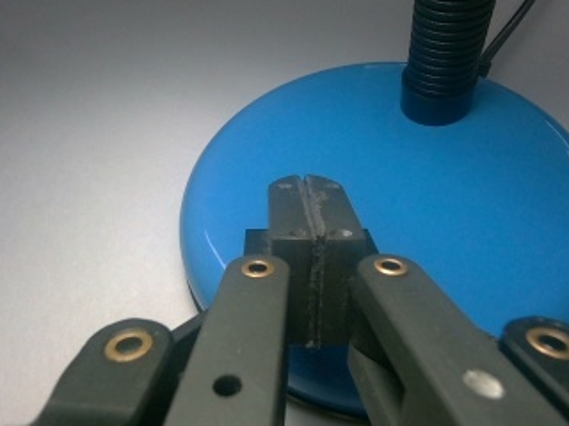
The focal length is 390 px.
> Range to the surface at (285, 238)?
8.0 cm
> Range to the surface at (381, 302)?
6.3 cm
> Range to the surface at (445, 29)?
11.3 cm
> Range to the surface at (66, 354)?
13.3 cm
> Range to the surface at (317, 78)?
16.2 cm
